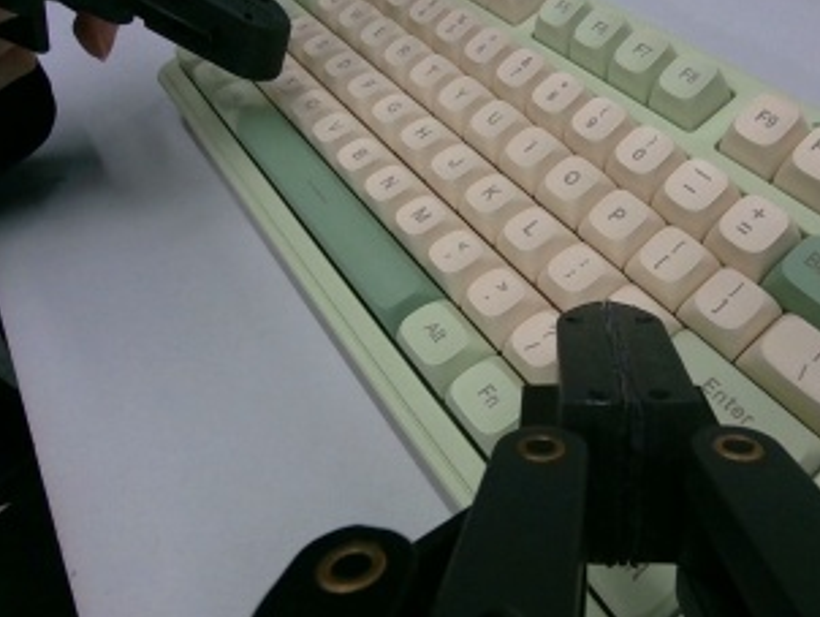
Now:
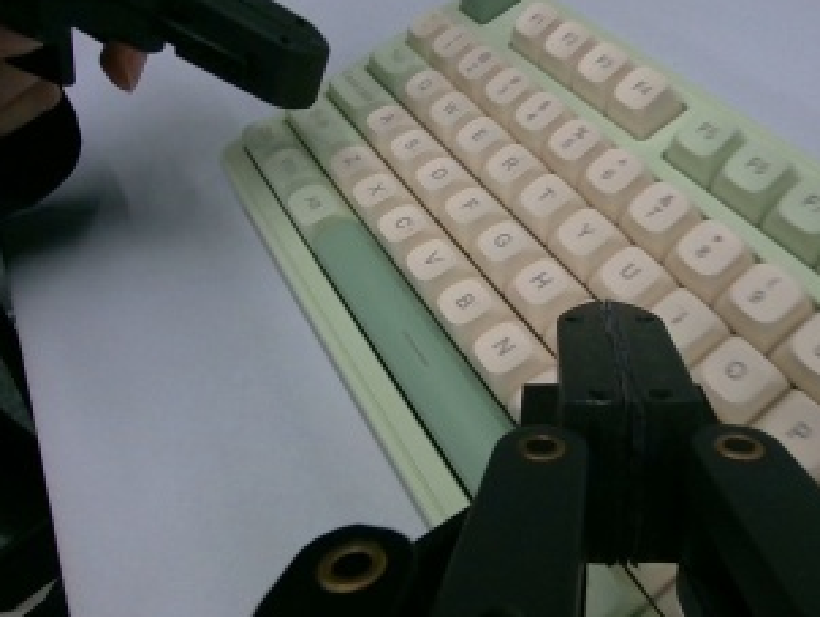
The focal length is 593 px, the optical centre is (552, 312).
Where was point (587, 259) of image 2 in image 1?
[467, 122]
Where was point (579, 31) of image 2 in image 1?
out of view
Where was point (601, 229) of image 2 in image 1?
[478, 98]
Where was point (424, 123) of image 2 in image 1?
[341, 44]
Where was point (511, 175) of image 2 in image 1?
[408, 69]
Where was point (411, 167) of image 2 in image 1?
[329, 77]
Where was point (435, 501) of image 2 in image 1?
[342, 302]
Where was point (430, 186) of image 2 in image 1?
[344, 87]
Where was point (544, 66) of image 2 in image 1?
out of view
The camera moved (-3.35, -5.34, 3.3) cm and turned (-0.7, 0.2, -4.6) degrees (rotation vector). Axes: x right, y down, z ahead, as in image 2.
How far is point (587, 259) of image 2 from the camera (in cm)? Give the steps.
Same point in image 1: (467, 122)
Lens distortion: small
Corrected for the turn = (467, 122) rotated by (0.7, -0.2, 4.6) degrees = (480, 108)
Disparity in y = 108 − 259 = -151 px
Pixels from centre = 108 − 312 = -204 px
Depth = (focal length × move down − pixels from centre × move ahead) ÷ disparity = (593 × (-5.34) − (-204) × 3.3) ÷ (-151) = (-3166.62 − (-673.2)) ÷ (-151) = -2493.42 ÷ (-151) = 16.5 cm
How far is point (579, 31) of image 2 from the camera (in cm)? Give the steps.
Same point in image 1: out of view, so can't triangulate
Depth by eye ≈ 19.7 cm
